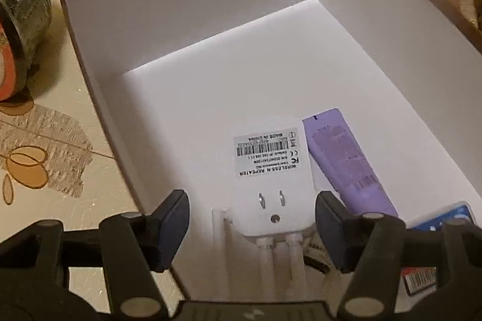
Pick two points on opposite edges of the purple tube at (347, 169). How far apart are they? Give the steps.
Actual span ~ 3.4 cm
Edge pixels: (328, 180), (366, 159)
Apparent span = sqrt((366 - 328)**2 + (180 - 159)**2) = 43 px
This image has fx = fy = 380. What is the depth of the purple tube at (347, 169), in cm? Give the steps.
Depth = focal length * actual span / apparent span = 380 * 3.4 / 43 = 30.0 cm
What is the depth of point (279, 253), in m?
0.254
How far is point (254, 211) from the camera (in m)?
0.246
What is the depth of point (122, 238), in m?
0.088
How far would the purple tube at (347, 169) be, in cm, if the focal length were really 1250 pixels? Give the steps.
Depth = focal length * actual span / apparent span = 1250 * 3.4 / 43 = 98.8 cm
